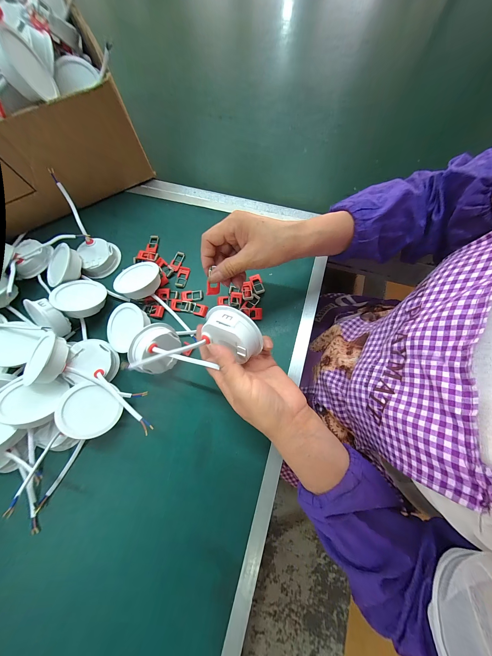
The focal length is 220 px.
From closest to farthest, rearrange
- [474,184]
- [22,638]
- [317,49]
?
1. [474,184]
2. [22,638]
3. [317,49]

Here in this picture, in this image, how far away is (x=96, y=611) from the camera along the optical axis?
273 mm

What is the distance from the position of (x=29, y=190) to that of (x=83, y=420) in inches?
14.91

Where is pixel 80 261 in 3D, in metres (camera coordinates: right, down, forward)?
(-0.275, -0.111, 0.369)

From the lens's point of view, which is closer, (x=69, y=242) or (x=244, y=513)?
(x=244, y=513)

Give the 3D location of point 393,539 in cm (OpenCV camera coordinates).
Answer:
(13.4, 19.3, 20.1)

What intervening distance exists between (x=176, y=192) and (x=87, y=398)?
0.401 metres

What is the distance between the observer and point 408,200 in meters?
0.259

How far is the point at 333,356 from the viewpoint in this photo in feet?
1.180

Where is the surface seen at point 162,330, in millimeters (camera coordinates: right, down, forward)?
(-115, 4, 303)

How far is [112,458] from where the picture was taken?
0.997ft

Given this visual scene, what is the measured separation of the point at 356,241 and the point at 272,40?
2.474 ft

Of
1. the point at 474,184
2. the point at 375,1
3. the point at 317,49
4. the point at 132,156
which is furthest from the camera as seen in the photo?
the point at 375,1

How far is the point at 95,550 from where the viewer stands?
286 mm

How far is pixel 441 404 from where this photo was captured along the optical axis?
179 millimetres

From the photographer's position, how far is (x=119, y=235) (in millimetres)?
410

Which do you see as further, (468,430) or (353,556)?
(353,556)

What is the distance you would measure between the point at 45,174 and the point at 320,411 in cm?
58.8

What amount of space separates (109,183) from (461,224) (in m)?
0.542

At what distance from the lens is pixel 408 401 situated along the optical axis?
0.205 m

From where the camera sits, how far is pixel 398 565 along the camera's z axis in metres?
0.193

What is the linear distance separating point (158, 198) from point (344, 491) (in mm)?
533
